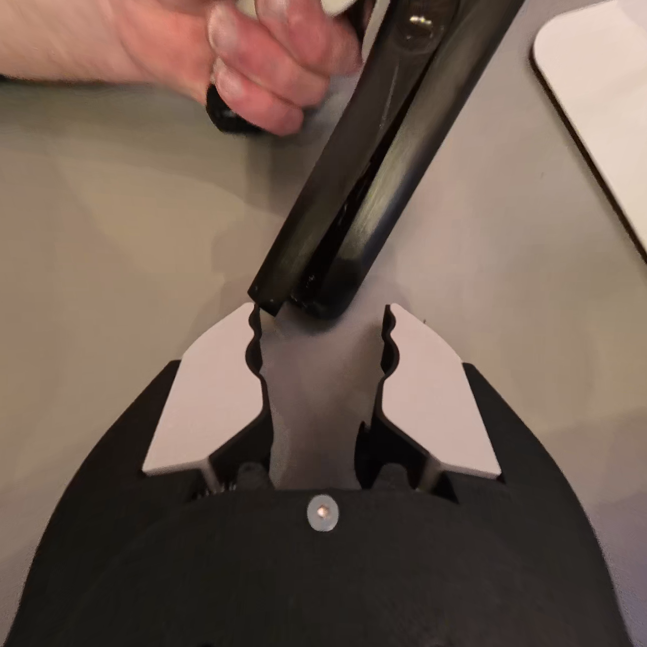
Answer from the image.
> the camera and the point at (539, 443) less than 4.3 inches apart?
Yep.
> What distance separates the point at (124, 19) from the camera?
5.0 inches.
> What's the depth of the point at (291, 203) in this frame?
6.7 inches.
> Using depth, how far is the point at (135, 248) from the point at (107, 253)?
0.7 inches.
